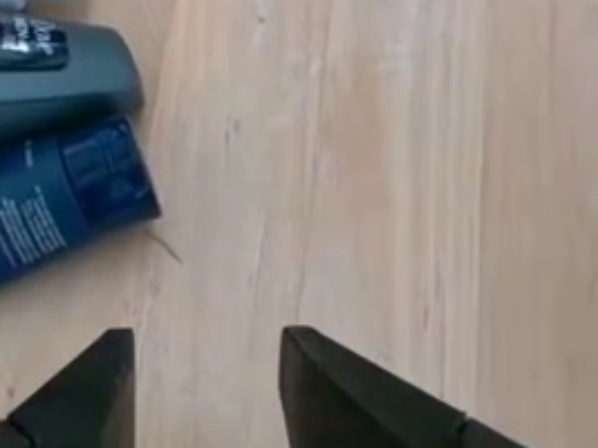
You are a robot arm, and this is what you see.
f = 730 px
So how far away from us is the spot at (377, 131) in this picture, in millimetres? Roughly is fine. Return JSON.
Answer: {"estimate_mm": 214}
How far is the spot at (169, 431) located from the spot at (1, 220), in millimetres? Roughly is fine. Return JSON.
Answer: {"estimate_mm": 66}
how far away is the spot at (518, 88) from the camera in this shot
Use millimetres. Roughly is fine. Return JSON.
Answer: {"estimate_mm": 228}
